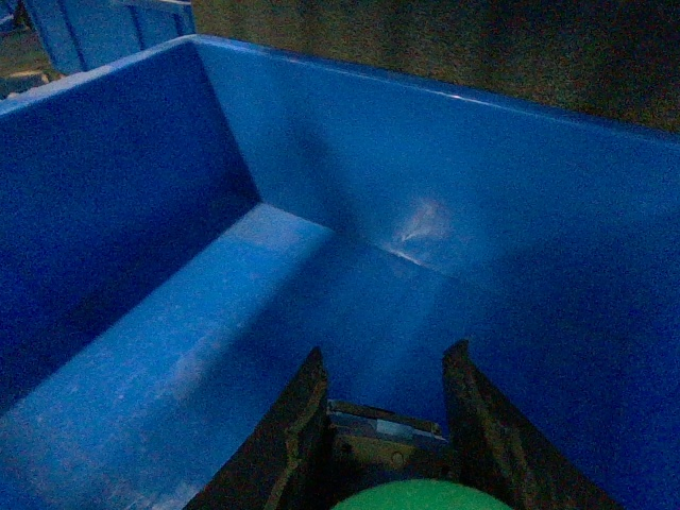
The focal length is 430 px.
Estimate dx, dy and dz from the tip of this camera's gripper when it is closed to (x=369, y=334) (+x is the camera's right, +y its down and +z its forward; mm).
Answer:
(10, 38, 250)

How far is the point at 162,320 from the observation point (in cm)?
36.8

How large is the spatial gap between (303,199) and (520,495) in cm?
39.4

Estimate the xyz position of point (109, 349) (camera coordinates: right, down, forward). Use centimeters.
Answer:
(-19.4, 7.3, 34.9)

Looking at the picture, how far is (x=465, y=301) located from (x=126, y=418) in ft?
0.923

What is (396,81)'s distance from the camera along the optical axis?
0.310 meters

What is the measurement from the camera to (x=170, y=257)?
16.54 inches

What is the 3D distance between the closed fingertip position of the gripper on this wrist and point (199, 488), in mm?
236

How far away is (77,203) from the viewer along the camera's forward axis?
13.76 inches

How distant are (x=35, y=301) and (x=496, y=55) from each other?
15.67 inches

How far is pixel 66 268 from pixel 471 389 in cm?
38.4

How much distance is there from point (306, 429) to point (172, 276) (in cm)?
36.4

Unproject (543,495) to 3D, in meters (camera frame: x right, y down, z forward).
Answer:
(0.028, 0.034, 0.060)

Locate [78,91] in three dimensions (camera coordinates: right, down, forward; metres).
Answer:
(-0.203, -0.127, 0.322)

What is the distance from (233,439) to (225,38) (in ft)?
1.118

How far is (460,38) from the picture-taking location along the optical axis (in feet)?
0.945

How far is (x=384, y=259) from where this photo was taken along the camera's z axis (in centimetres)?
41.0

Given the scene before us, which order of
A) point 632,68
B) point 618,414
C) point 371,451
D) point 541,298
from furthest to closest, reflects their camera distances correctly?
1. point 541,298
2. point 618,414
3. point 632,68
4. point 371,451

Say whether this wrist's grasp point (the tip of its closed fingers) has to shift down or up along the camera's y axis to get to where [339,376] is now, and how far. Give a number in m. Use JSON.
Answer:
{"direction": "down", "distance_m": 0.066}

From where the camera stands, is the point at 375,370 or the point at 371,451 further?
the point at 375,370

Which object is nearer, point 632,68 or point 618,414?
point 632,68

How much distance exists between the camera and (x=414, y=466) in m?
0.085

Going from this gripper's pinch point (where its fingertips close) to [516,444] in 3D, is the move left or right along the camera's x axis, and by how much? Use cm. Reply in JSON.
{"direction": "right", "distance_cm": 1.8}

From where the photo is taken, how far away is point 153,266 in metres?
0.412

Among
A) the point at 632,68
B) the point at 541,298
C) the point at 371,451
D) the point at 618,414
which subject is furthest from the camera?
the point at 541,298

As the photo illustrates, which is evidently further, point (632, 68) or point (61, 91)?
point (61, 91)

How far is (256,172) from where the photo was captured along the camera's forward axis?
45.3 centimetres
